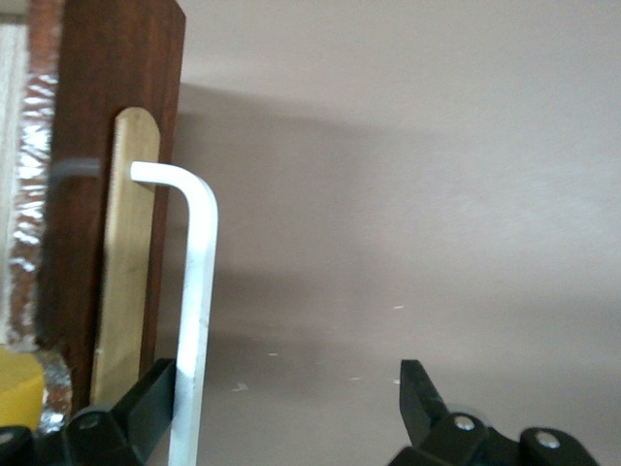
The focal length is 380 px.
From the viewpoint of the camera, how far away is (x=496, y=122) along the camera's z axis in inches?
10.78

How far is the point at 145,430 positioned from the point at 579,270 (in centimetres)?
28.8

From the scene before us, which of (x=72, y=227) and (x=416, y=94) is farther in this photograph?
(x=416, y=94)

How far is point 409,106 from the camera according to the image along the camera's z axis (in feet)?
0.92

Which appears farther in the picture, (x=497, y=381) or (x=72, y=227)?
(x=497, y=381)

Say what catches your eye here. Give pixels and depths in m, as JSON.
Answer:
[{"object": "white handle", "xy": [198, 311], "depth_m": 0.143}]

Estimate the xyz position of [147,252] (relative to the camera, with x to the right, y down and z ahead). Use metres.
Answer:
(-0.070, 0.007, 0.158)

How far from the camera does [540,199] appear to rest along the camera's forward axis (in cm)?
27.0

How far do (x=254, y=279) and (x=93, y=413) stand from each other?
178mm

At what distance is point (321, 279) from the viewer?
285mm

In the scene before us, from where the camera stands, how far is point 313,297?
285mm

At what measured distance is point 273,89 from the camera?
0.950ft

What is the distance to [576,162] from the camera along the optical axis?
268mm

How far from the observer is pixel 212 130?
294 mm

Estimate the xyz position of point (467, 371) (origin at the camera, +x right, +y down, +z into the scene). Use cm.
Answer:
(11.3, 9.8, 27.4)

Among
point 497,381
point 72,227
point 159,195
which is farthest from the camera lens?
point 497,381

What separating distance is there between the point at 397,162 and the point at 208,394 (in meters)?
0.23

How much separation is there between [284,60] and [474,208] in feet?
0.60
